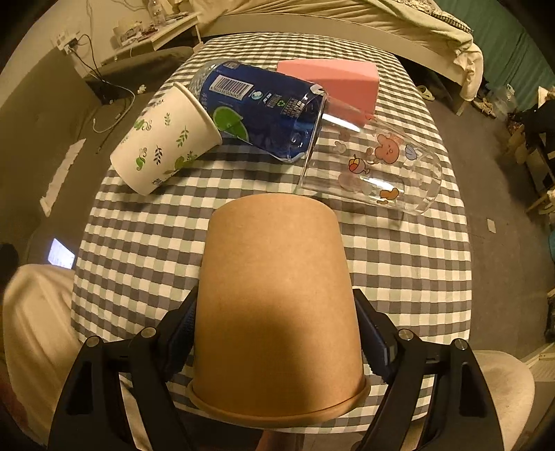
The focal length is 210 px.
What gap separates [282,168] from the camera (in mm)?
174

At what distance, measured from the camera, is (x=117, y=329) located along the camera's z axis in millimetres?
129

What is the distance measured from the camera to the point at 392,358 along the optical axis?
0.061m

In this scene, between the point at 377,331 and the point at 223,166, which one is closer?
the point at 377,331

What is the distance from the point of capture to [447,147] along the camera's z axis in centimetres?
82.7

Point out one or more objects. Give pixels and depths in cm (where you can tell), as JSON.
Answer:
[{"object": "clear cartoon-print glass", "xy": [375, 163]}, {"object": "checked table", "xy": [139, 250], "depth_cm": 15.2}, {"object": "blue bottle", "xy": [264, 111], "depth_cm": 12.5}, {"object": "white leaf-print paper cup", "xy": [163, 139], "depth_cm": 12.8}, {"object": "plain brown paper cup", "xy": [278, 305], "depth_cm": 6.8}, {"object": "pink box", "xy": [333, 83], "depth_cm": 14.8}]

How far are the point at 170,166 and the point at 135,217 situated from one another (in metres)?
0.061

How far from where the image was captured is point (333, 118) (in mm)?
109

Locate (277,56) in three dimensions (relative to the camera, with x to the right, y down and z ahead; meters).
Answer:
(0.001, -0.273, 0.245)

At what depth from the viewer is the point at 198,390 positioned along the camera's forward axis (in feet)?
0.204

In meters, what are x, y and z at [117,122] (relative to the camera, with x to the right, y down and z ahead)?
(-0.545, -0.379, 0.499)

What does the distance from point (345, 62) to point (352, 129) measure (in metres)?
0.108

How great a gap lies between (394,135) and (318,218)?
0.083 m

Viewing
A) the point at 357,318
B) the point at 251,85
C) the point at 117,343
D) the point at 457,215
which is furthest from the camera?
the point at 457,215

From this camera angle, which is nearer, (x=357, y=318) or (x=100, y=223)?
(x=357, y=318)

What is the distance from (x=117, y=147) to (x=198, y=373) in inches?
6.58

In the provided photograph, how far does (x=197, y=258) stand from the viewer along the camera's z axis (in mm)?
150

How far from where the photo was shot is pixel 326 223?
93mm
